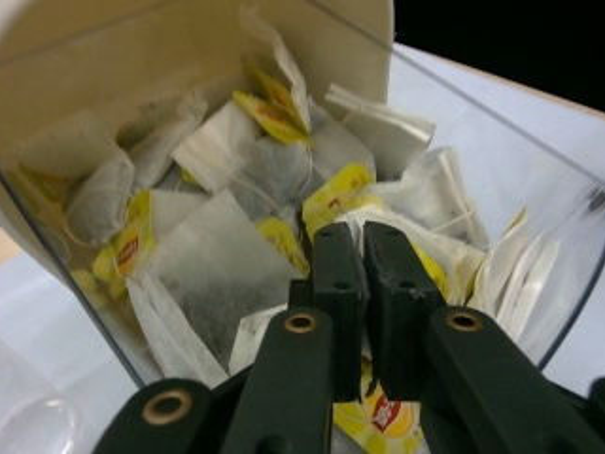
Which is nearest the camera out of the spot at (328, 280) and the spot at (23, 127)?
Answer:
It's the spot at (328, 280).
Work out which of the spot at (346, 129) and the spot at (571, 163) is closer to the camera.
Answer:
Should be the spot at (346, 129).
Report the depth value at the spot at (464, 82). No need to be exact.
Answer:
17 inches from the camera.
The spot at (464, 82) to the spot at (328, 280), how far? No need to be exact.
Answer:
I get 17 inches.
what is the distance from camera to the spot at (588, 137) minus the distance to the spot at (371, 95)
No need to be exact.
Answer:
Roughly 8 inches farther from the camera.
